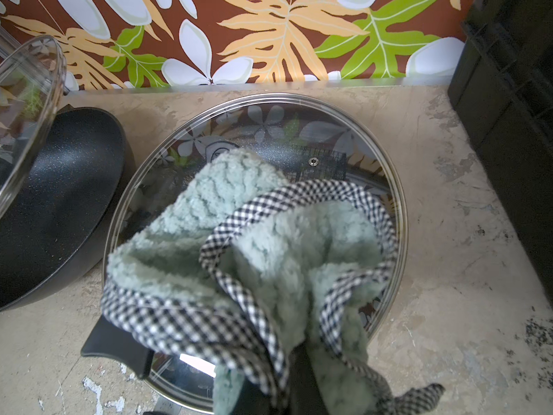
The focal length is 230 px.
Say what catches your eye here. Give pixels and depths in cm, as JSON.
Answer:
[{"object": "cloth", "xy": [233, 233], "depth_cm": 8.3}]

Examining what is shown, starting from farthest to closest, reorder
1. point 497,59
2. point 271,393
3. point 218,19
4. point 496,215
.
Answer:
point 218,19 → point 496,215 → point 497,59 → point 271,393

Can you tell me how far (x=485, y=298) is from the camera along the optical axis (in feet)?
0.78

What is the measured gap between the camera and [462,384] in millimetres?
215

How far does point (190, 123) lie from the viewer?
0.31 meters

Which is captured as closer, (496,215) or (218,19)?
(496,215)

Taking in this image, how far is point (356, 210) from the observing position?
0.09 meters

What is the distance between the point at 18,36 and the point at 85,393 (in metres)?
0.72

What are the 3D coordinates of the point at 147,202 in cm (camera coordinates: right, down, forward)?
(-16.1, -0.6, 28.9)

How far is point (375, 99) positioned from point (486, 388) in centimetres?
35.8

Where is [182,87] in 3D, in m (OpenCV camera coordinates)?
(-0.218, -0.259, 0.537)

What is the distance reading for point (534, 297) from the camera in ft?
0.76

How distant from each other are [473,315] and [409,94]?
29.9 cm

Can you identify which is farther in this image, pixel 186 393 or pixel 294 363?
pixel 186 393

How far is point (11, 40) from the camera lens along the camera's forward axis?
535 mm

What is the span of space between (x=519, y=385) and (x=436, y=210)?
0.17 m

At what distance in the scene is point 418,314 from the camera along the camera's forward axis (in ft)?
0.81

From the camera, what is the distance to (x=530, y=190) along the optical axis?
0.740 ft
